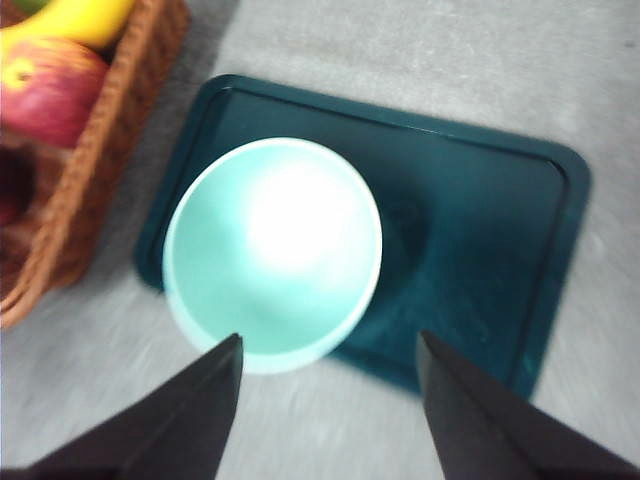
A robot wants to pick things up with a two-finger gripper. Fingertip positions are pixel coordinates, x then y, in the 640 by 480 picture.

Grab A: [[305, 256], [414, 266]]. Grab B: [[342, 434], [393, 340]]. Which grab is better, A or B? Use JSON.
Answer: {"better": "A", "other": "misses"}

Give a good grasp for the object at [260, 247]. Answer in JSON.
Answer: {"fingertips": [[232, 364], [276, 278]]}

